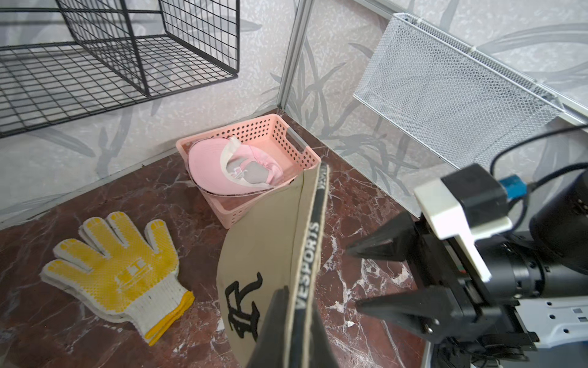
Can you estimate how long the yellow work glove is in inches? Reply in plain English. End to end, the yellow work glove spans about 9.0 inches.
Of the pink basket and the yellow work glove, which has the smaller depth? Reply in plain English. Looking at the pink basket and the yellow work glove, what sits nearer the lens is the yellow work glove.
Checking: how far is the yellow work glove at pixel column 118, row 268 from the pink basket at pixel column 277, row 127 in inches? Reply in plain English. The yellow work glove and the pink basket are 18.8 inches apart.
